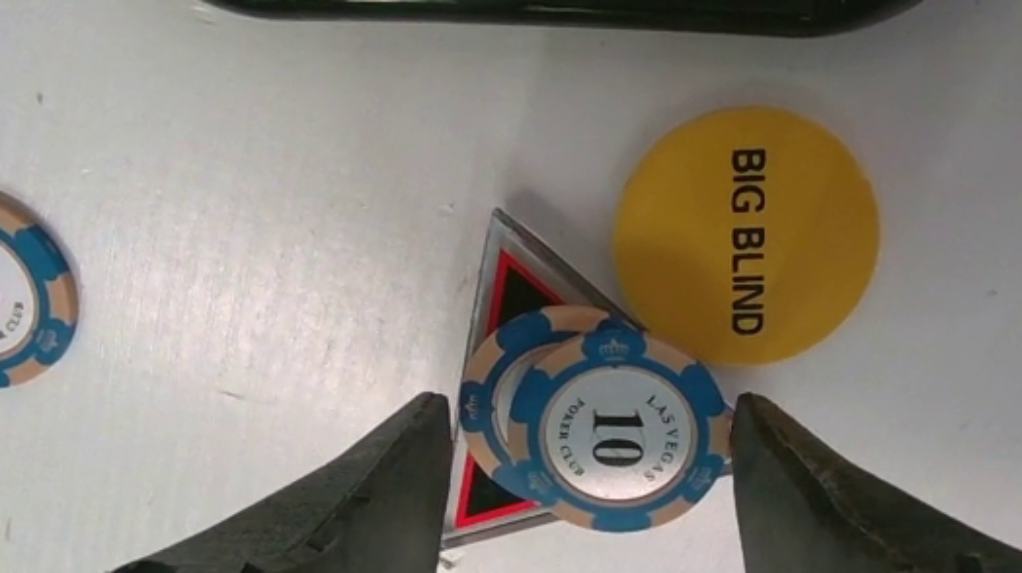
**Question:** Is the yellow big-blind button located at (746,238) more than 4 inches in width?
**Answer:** no

